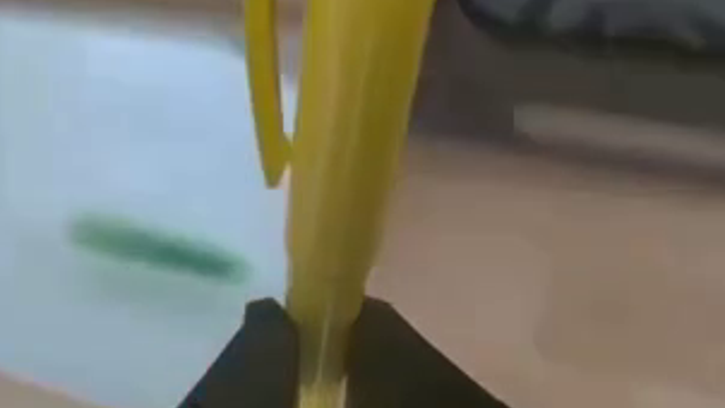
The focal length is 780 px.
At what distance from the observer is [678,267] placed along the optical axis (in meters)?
0.28

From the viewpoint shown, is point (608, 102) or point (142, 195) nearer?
point (608, 102)

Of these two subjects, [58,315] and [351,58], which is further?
[58,315]

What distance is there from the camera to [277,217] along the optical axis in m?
0.32

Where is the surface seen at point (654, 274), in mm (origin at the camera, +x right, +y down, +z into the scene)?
(99, 25, 287)

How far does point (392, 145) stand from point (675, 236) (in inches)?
8.66

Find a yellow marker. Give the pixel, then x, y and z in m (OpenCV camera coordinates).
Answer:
(346,56), at (-0.002, -0.014, 0.076)

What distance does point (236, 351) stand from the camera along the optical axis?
8.6 cm

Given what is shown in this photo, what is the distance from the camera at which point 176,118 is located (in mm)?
315

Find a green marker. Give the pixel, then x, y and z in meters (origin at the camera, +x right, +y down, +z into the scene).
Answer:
(157, 253), at (-0.094, 0.023, 0.345)

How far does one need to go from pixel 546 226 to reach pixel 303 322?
203mm

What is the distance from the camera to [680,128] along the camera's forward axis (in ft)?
0.87

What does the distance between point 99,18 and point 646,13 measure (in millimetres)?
173

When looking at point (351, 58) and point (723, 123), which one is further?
point (723, 123)

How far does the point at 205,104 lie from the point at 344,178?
233 millimetres

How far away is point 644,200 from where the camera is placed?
27.8 centimetres

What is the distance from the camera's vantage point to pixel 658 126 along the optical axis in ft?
0.88

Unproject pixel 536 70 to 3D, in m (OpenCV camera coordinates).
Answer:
(0.056, -0.044, 0.271)

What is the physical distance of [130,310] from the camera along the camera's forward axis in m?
0.33
